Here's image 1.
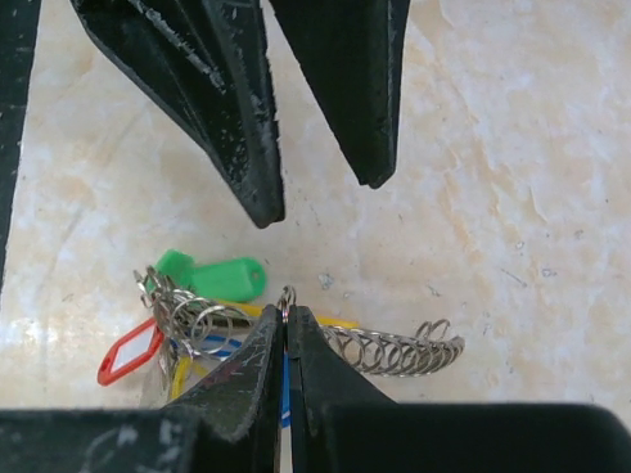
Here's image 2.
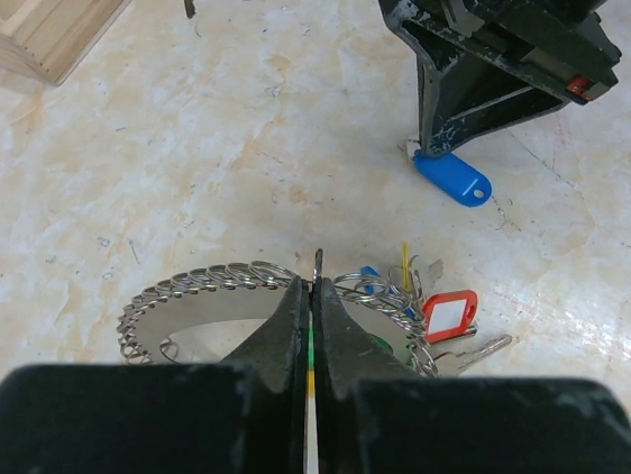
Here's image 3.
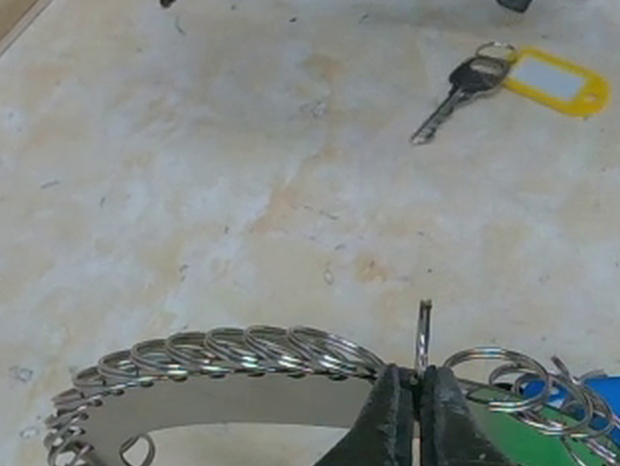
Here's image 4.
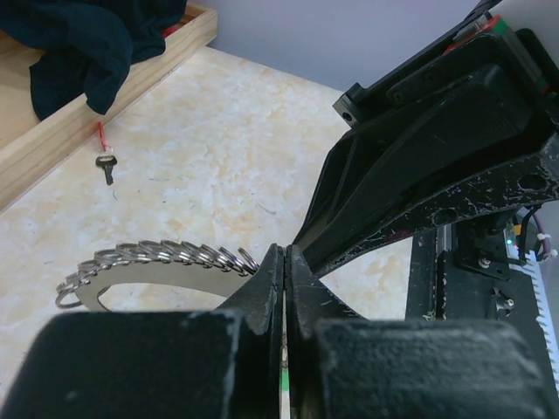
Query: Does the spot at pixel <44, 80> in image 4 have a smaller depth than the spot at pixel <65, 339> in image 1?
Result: no
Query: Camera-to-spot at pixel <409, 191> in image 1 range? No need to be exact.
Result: 31 centimeters
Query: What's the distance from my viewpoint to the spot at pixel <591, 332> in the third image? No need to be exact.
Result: 24 centimeters
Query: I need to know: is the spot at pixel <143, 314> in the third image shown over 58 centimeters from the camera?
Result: no
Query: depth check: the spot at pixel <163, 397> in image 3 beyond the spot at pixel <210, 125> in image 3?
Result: no
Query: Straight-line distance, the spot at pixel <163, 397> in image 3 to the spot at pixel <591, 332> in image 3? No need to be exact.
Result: 14 centimeters
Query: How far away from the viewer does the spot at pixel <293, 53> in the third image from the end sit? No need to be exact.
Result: 32 centimeters
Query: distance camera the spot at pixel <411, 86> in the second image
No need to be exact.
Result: 29 centimeters
